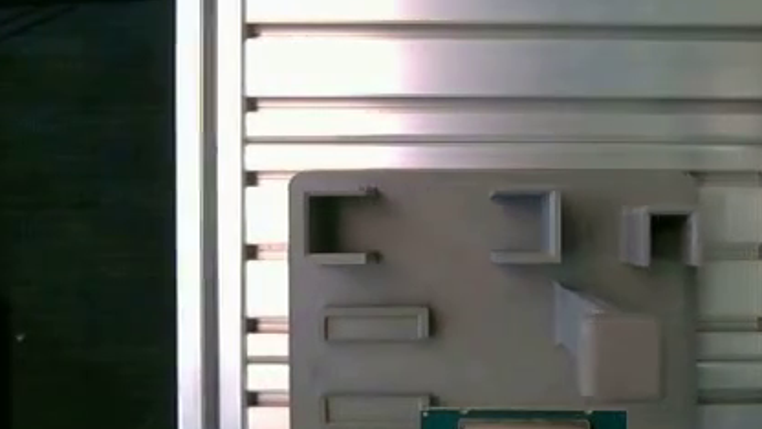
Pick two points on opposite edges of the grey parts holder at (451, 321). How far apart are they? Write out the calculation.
Real size ≈ 21.6 cm
Opposite edges: (290, 362), (695, 359)
Size in pixels = √((695 − 290)² + (362 − 359)²) = 405 px
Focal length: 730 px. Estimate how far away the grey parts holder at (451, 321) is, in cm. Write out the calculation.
Distance from the camera = focal length × real size ÷ size in pixels = 730 × 21.6 ÷ 405 = 38.9 cm
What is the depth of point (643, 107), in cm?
39.2
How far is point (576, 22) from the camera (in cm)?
39.1
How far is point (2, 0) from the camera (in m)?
1.124
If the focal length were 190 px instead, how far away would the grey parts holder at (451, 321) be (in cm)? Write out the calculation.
Distance from the camera = focal length × real size ÷ size in pixels = 190 × 21.6 ÷ 405 = 10.1 cm
